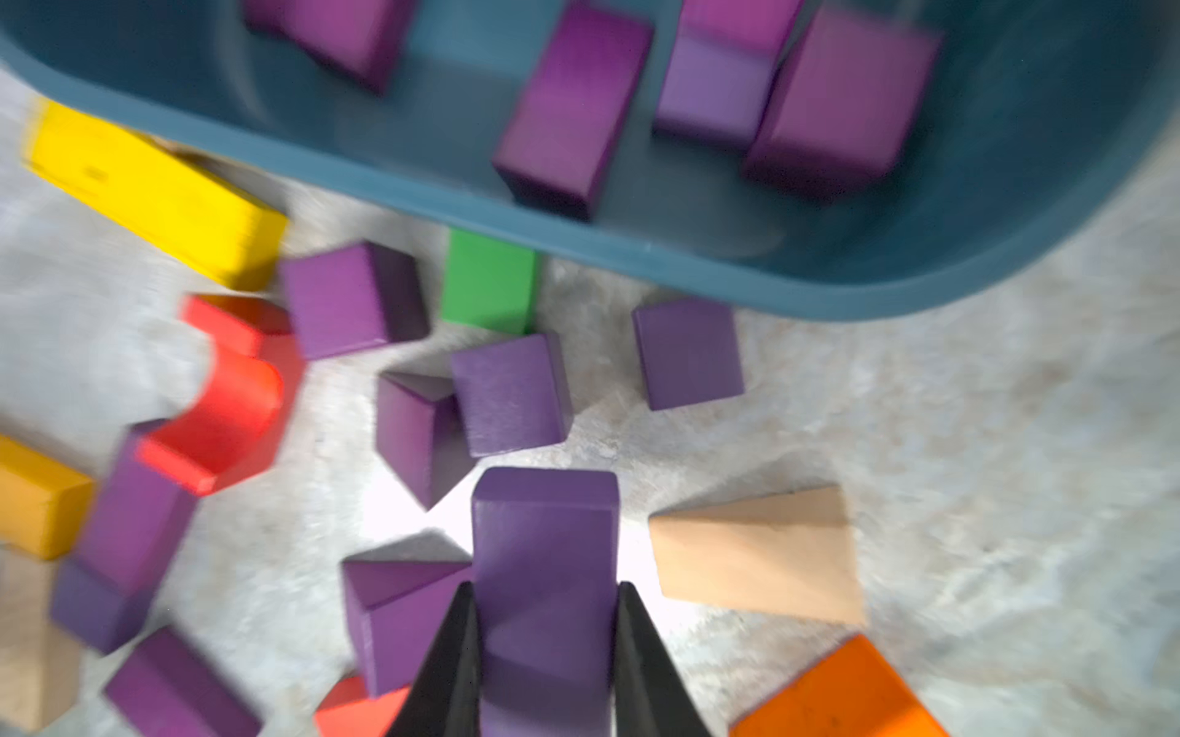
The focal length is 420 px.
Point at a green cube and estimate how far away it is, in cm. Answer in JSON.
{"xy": [489, 285], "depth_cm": 13.1}
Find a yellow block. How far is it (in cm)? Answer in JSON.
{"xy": [186, 210], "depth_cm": 14.1}
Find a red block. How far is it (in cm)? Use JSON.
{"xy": [215, 446], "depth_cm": 14.0}
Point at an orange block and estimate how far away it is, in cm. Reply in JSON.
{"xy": [850, 697], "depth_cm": 12.8}
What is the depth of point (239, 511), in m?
0.16
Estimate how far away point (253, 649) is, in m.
0.17
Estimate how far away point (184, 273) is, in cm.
15.9
